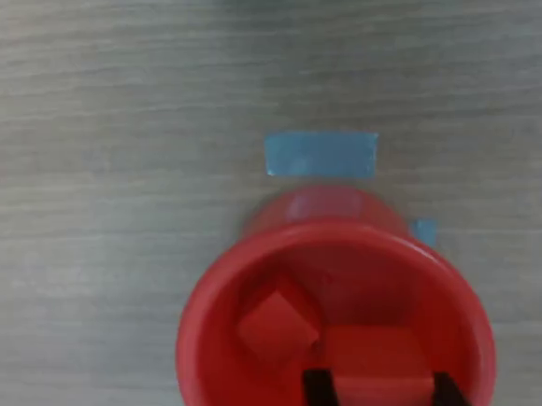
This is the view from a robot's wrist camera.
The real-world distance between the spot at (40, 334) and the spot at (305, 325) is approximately 0.13 metres.
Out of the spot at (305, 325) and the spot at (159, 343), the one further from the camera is the spot at (159, 343).
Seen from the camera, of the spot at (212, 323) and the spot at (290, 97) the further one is the spot at (290, 97).
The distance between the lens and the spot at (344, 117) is 0.22 metres.
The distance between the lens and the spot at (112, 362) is 0.26 metres.
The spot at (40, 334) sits 0.26 metres from the camera.
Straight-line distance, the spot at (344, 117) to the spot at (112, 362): 0.15 metres.
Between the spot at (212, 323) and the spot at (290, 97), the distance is 0.09 metres.
